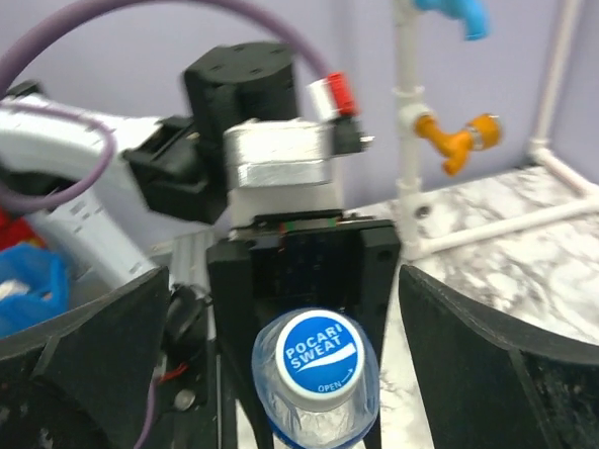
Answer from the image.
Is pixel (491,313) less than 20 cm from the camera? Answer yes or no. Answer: yes
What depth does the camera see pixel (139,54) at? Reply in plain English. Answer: Close to 61.2 cm.
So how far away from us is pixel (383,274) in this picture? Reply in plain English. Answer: Around 20.6 cm.
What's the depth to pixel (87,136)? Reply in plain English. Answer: Looks like 32.9 cm.
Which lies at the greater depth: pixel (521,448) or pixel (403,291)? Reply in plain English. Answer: Pixel (403,291).
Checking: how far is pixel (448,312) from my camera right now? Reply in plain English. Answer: It's about 9.7 cm away.
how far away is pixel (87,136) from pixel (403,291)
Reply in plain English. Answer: Around 30.1 cm, point to point.
